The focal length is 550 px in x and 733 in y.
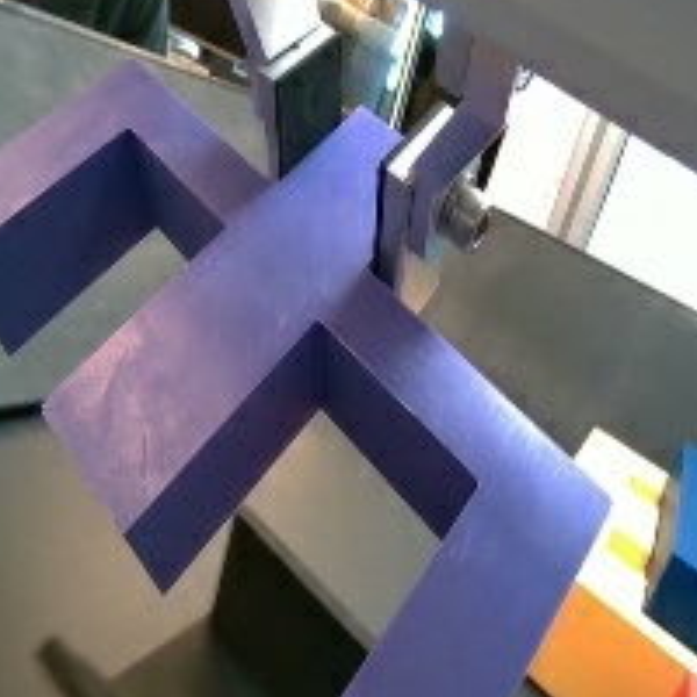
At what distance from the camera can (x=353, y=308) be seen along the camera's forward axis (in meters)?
0.120

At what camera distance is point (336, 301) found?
4.76 inches

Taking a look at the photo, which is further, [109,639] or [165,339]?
[109,639]

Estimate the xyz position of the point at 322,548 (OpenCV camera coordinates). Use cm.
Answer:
(-1.5, 8.6, 30.9)

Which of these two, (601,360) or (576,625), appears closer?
(576,625)

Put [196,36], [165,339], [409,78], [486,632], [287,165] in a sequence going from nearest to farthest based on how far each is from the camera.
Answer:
[486,632] < [165,339] < [287,165] < [409,78] < [196,36]

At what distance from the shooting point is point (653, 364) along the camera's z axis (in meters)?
0.527

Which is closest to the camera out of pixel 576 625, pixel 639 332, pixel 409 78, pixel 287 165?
pixel 287 165

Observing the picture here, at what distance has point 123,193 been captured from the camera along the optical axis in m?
0.156

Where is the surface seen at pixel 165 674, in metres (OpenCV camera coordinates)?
(-0.071, 0.094, 0.203)

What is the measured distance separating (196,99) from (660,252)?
55.7cm

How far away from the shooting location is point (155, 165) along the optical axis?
5.67 inches

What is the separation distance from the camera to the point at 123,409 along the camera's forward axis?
0.106m

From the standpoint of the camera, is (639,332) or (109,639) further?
(639,332)

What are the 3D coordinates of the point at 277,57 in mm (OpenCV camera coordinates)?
(-17, -51, 128)

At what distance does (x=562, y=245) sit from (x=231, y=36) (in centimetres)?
308.4

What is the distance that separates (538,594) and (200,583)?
19.7cm

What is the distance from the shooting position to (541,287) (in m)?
0.581

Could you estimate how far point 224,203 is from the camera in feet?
0.439

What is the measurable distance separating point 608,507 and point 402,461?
4.1 centimetres

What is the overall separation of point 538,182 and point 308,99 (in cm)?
63.3

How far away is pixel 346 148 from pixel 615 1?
0.086 m

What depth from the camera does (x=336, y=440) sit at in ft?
1.359
